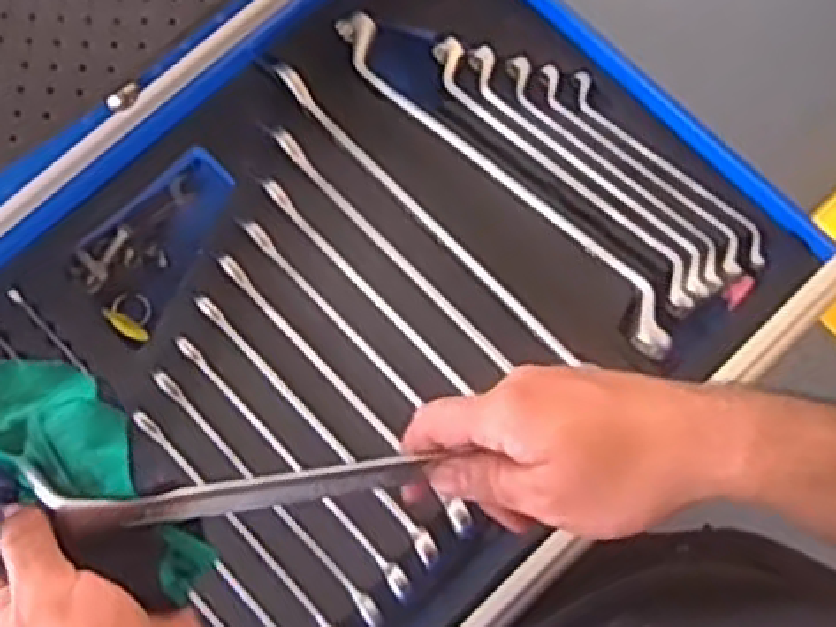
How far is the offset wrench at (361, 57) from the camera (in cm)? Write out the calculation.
Edge pixels: (345, 21), (671, 345)
True size across the view ~ 31.4 cm
Size in the image = sqrt((671 - 345)**2 + (345 - 21)**2) = 460 px
Focal length ~ 1120 px
Depth = focal length * true size / size in the image = 1120 * 31.4 / 460 = 76.5 cm
